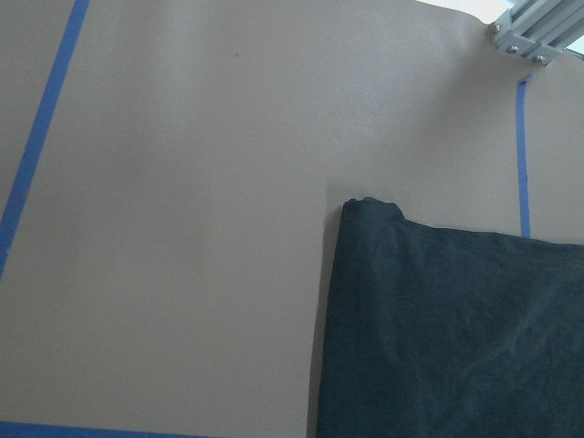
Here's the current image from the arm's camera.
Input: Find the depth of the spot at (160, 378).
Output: It's 265 mm away.
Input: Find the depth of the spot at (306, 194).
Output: It's 327 mm away.
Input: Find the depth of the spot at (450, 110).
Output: It's 387 mm away.
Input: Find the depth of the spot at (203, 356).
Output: It's 276 mm away.
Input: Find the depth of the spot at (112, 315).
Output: It's 267 mm away.
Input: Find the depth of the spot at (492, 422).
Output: It's 312 mm away.
